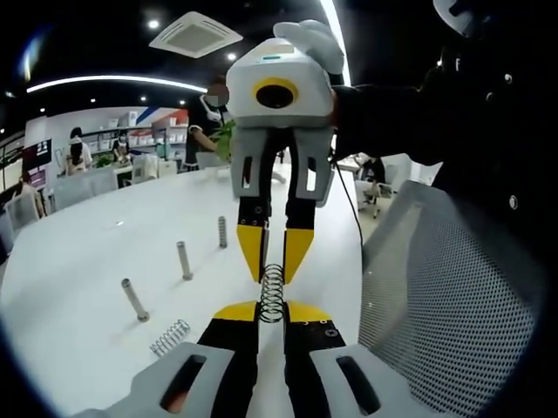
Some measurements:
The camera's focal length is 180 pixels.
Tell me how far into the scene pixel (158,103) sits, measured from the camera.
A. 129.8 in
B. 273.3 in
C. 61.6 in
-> A
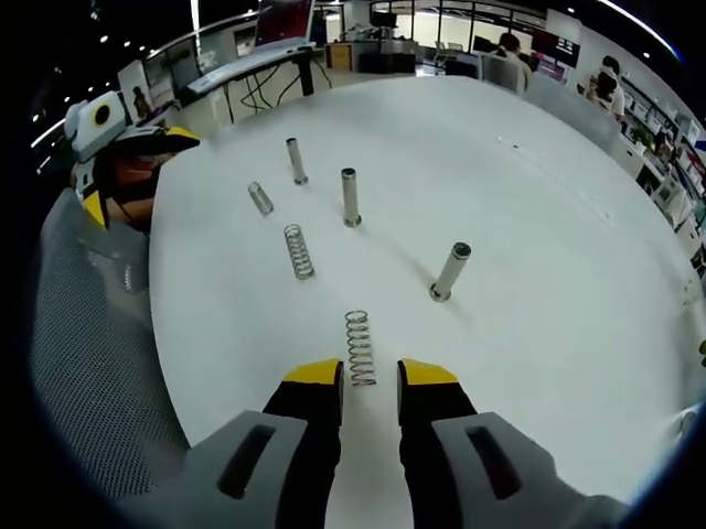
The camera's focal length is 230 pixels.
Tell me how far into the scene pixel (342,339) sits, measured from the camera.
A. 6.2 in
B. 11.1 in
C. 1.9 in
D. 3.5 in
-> A
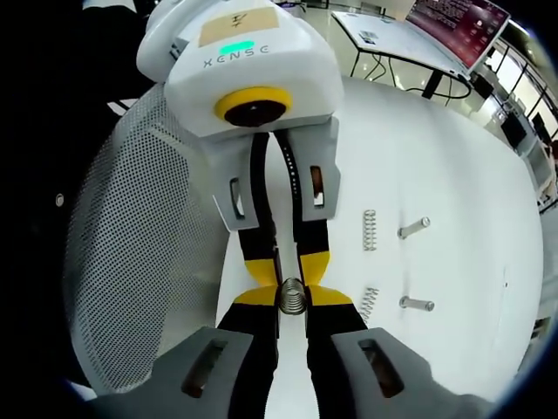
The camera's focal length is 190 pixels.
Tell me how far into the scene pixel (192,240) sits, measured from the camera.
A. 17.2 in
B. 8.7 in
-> B
